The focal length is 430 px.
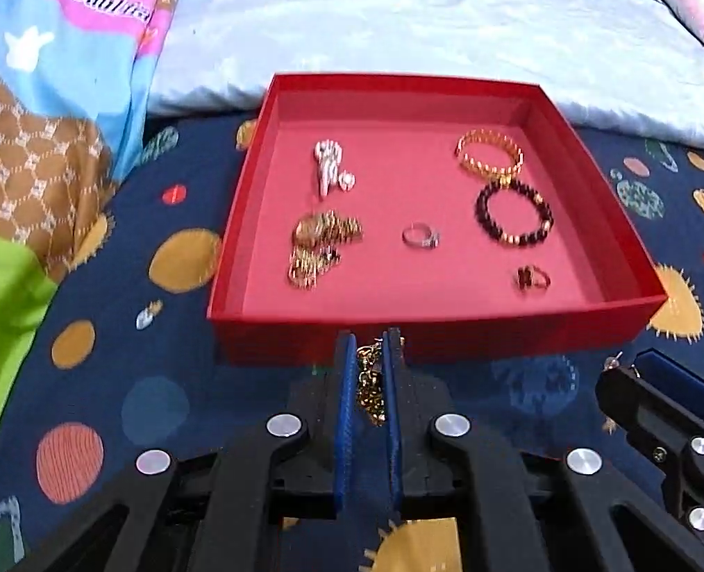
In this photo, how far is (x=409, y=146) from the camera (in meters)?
0.337

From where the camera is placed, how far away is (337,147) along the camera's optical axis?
0.327 meters

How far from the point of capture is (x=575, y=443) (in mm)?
193

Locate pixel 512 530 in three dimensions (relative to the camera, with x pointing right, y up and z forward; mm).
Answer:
(24, -38, 55)

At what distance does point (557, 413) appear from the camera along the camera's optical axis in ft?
0.664

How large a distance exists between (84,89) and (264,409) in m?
0.312

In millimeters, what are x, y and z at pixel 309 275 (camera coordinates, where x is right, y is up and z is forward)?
(-26, 6, 256)

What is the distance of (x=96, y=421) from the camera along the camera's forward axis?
196 millimetres

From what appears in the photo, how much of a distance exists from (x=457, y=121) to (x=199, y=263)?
25.4 cm

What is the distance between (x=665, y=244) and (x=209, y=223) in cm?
35.3

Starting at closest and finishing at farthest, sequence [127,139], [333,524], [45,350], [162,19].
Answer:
[333,524] → [45,350] → [127,139] → [162,19]

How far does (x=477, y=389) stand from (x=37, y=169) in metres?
0.342

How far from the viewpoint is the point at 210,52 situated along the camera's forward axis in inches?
14.62

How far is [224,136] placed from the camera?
345 millimetres

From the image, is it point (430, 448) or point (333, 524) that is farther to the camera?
point (333, 524)

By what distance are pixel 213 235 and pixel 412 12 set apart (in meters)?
0.400

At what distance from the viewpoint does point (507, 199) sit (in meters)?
0.302

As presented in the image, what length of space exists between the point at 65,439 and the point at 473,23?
1.906ft

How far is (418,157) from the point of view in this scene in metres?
0.329

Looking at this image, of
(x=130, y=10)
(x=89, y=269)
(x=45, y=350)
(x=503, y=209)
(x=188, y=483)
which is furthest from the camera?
(x=130, y=10)

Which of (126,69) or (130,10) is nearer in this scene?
(126,69)

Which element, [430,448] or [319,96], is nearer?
[430,448]

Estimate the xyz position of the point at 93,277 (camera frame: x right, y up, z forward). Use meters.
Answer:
(-0.178, 0.001, 0.256)
